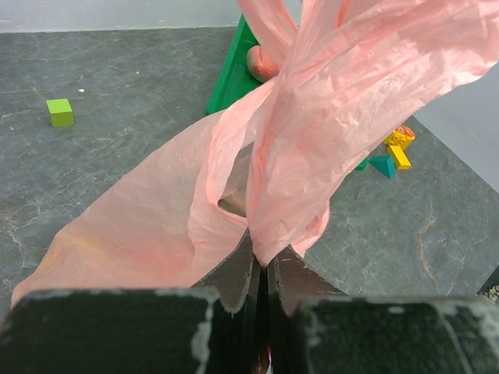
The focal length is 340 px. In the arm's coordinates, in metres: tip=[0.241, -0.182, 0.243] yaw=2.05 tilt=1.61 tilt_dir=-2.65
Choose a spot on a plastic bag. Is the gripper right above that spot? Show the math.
Plastic bag: at (377, 54)
Spot straight below the gripper: (190, 366)
Offset right in the picture: about -0.002 m
Offset up in the picture: about -0.014 m (as if seen from straight overhead; perspective puts the point's pixel above the landing spot)
Picture right, in the arm's axes = (cos(yaw), sin(yaw)) = (cos(2.05), sin(2.05)) = (-0.461, 0.887)
Picture up, in the arm's axes = (-sin(yaw), cos(yaw)) = (-0.887, -0.461)
Move = offset right * picture right + offset up * picture up = -0.002 * (-0.461, 0.887) + (-0.014) * (-0.887, -0.461) = (0.013, 0.005) m
New position = tip + move = (0.241, -0.182) + (0.013, 0.005) = (0.254, -0.177) m
Length of the move = sqrt(0.013^2 + 0.005^2) = 0.014 m
Lined up (within 0.02 m)? 0.014 < 0.02, so yes
